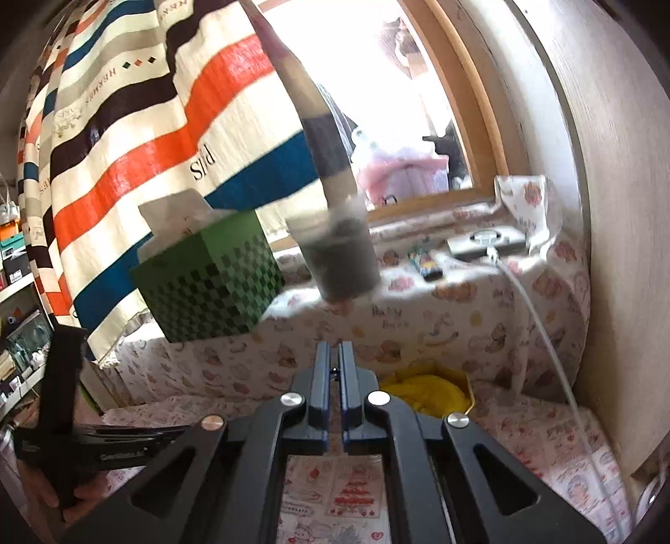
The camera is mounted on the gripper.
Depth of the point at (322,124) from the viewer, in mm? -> 207 mm
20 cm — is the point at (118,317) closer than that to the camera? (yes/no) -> no
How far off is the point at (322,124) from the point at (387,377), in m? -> 0.285 m
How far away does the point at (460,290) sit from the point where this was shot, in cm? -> 23.0 cm
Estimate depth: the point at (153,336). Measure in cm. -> 38.7 cm
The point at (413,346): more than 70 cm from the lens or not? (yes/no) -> no
